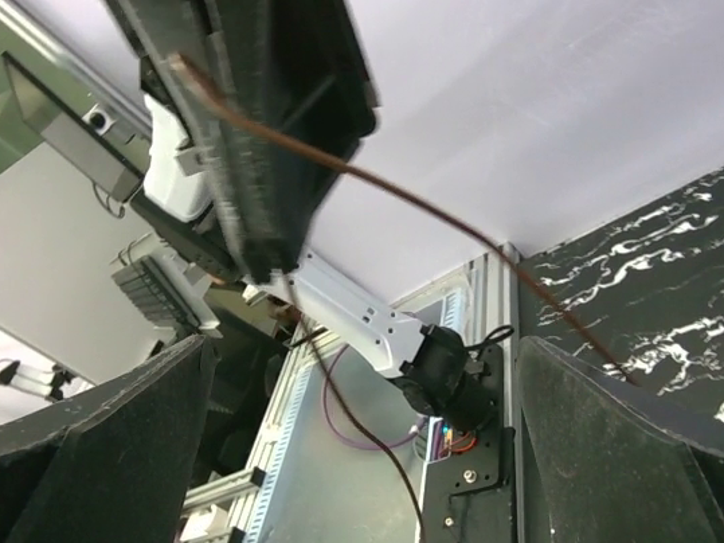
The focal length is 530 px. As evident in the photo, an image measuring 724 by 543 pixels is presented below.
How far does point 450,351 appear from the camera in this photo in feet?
1.902

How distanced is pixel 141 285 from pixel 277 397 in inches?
14.30

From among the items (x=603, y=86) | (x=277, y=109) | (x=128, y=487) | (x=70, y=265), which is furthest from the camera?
(x=70, y=265)

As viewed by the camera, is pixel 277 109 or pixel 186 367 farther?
pixel 277 109

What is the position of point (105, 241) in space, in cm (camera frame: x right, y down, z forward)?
(-109.2, -12.8, 224.4)

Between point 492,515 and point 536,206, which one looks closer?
point 492,515

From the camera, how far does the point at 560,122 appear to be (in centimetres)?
70.1

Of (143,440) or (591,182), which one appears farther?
(591,182)

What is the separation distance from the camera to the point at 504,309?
74.7 cm

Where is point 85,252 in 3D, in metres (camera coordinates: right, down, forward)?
(-1.150, -0.080, 2.188)

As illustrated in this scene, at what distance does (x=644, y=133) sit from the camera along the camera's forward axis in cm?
68.4

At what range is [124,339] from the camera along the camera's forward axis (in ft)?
7.189

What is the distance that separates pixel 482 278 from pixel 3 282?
194.1 centimetres

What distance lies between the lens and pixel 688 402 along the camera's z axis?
473 millimetres

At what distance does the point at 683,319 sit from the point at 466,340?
299mm

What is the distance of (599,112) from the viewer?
0.680 meters

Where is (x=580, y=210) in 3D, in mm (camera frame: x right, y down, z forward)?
(320, -89, 763)

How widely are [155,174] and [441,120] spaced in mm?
423

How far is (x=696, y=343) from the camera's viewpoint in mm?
503

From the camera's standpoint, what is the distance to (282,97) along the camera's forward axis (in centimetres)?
16.2

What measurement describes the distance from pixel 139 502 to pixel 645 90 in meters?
0.729

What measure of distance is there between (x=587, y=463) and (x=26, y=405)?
2.917m

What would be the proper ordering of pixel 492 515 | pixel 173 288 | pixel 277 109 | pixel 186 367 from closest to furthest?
pixel 186 367 → pixel 277 109 → pixel 492 515 → pixel 173 288
